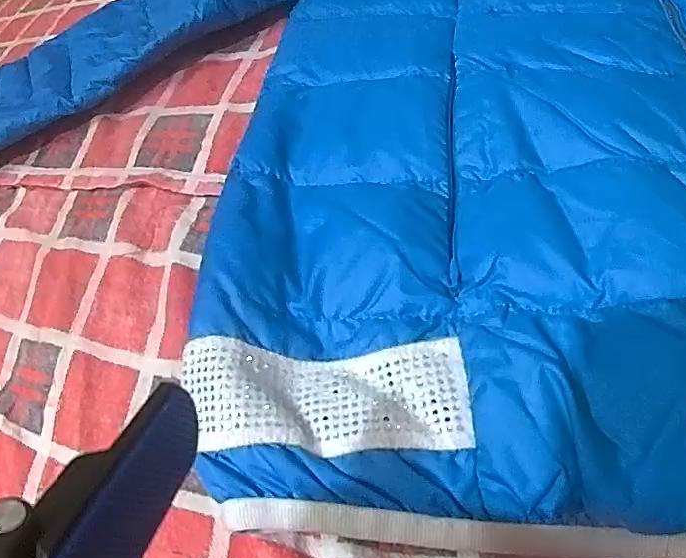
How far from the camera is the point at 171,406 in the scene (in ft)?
0.344

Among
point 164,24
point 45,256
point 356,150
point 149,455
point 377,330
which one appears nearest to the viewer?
point 149,455

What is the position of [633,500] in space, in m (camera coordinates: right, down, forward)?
(0.086, 0.071, 0.164)

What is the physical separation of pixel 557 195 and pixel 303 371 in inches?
4.65

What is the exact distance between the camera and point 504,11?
30.0 centimetres

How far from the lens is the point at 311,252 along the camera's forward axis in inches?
9.47

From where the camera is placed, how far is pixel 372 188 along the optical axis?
24.9cm

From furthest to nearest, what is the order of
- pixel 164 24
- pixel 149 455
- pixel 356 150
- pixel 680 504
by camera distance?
pixel 164 24
pixel 356 150
pixel 680 504
pixel 149 455

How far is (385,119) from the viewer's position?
268 millimetres

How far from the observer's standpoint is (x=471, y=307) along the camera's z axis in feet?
0.704

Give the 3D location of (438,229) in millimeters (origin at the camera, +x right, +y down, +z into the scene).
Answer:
(37, -19, 234)

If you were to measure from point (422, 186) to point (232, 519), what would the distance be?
14.8 centimetres

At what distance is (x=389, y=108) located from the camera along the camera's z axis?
0.271 m

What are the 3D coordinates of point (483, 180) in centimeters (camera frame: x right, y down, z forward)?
(5.6, -4.0, 24.0)

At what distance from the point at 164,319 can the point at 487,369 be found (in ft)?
0.466

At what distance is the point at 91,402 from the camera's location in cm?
24.6

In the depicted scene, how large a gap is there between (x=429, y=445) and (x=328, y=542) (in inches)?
2.00

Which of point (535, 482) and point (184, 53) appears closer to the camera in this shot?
point (535, 482)

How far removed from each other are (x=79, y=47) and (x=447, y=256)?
1.094 ft

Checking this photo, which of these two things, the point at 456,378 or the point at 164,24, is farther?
the point at 164,24

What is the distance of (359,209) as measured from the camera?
24.5 cm

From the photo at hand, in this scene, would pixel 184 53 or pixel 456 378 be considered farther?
pixel 184 53

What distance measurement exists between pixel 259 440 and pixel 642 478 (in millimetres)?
121
